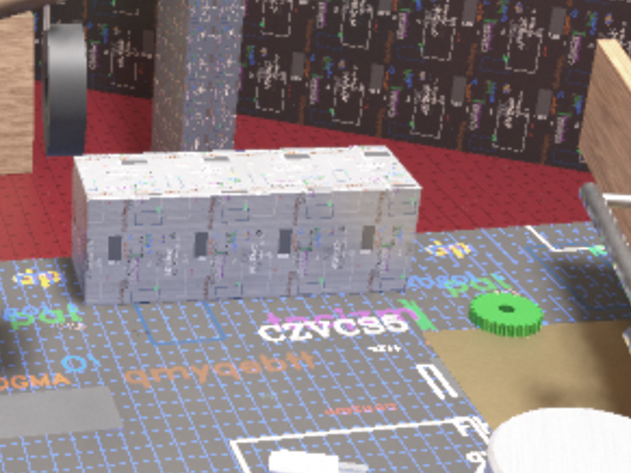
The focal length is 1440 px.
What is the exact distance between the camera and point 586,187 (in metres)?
0.787

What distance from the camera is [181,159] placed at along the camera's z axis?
928 mm

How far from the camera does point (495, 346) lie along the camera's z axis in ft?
2.948

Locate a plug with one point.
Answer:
(315, 471)

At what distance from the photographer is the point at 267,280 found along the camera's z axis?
920 millimetres

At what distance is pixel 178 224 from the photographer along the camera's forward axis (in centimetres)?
88.5

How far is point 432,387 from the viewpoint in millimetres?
848
